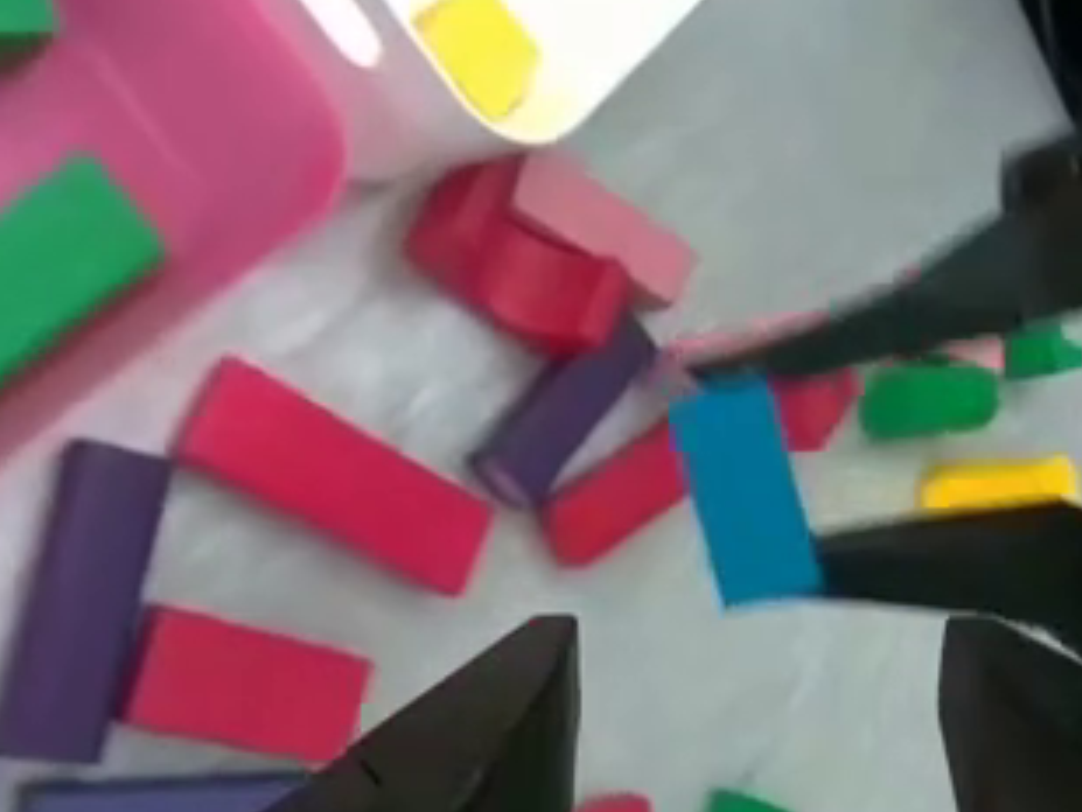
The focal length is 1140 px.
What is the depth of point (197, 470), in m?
0.29
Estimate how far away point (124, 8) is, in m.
0.27
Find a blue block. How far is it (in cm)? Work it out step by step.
Location: (726, 425)
Edge pixels: (700, 507), (794, 481)
Apparent span = sqrt((794 - 700)**2 + (507 - 481)**2) = 98 px
True span ~ 1.3 cm
Depth = focal length * true span / apparent span = 1140 * 1.3 / 98 = 15.1 cm
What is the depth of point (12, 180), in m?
0.27
